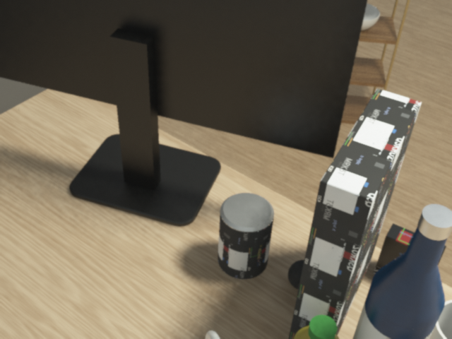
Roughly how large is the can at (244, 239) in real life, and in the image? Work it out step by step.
Physical size ≈ 12.5 cm
Opposite edges: (243, 279), (247, 193)
Size in the image = √((247 - 243)² + (279 - 193)²) = 86 px
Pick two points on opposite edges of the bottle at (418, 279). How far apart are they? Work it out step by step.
Physical size ≈ 6.1 cm
Opposite edges: (382, 267), (442, 287)
Size in the image = √((442 - 382)² + (287 - 267)²) = 63 px
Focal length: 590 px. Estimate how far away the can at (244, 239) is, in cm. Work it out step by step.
Distance = focal length × physical size / size in the image = 590 × 12.5 / 86 = 85.8 cm
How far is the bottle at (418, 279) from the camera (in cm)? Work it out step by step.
Distance = focal length × physical size / size in the image = 590 × 6.1 / 63 = 57.1 cm
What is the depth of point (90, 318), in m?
0.80
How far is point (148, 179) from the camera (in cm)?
95.6
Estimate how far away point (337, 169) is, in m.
0.60
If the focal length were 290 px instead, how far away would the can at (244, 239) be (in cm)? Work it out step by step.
Distance = focal length × physical size / size in the image = 290 × 12.5 / 86 = 42.2 cm
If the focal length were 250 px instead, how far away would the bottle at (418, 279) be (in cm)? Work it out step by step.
Distance = focal length × physical size / size in the image = 250 × 6.1 / 63 = 24.2 cm
